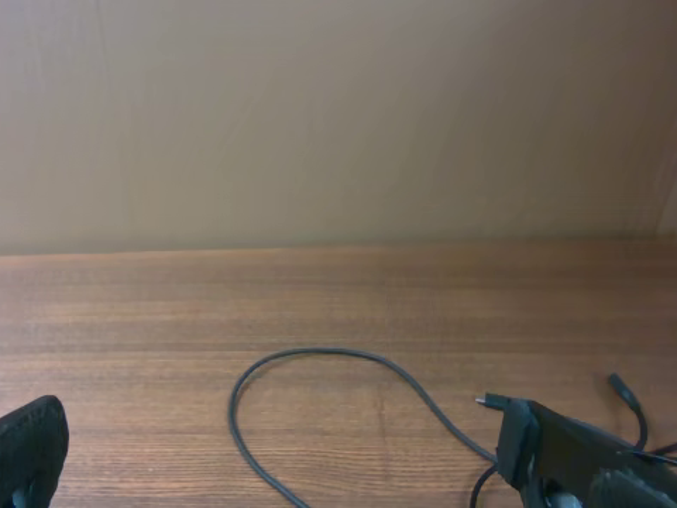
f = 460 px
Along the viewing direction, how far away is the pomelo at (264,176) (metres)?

Pomelo not found

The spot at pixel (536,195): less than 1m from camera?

Yes

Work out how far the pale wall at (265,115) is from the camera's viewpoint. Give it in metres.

0.572m

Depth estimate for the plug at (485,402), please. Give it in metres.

0.369m

